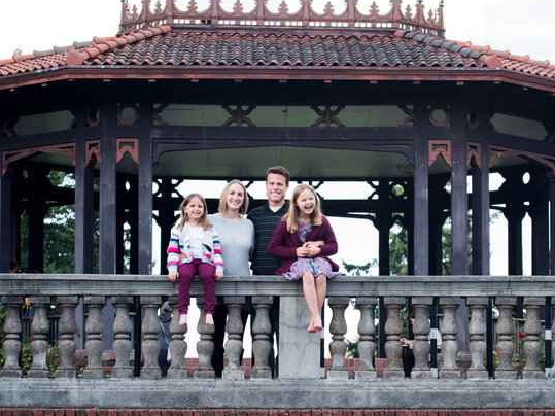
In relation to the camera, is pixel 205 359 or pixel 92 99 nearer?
pixel 205 359

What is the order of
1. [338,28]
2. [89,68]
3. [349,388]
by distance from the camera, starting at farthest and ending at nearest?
1. [338,28]
2. [89,68]
3. [349,388]

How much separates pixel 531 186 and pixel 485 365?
9.96 m

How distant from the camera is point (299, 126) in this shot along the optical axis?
18612mm

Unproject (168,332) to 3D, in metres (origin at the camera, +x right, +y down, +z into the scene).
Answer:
(-0.96, 1.09, 10.38)

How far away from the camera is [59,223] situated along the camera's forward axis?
41459mm

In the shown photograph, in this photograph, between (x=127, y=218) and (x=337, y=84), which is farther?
(x=127, y=218)

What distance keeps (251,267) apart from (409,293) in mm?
1486

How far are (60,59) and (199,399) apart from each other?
8.36m

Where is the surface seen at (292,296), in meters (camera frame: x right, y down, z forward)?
(0.13, 0.74, 10.00)

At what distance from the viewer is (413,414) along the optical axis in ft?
32.0

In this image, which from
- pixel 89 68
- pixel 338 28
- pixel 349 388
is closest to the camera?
pixel 349 388

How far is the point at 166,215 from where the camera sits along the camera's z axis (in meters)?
20.9

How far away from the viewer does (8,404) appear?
9.79m

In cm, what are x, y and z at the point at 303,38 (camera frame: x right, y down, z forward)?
(40, -266, 1860)

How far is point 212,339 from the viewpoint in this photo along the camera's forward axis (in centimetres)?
1007

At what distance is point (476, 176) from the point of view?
16821mm

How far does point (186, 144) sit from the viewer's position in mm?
16569

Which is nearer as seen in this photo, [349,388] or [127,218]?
[349,388]

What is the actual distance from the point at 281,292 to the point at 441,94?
286 inches

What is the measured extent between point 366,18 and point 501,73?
3965 millimetres

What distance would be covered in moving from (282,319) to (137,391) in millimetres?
1349

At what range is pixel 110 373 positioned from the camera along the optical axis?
11.1 metres
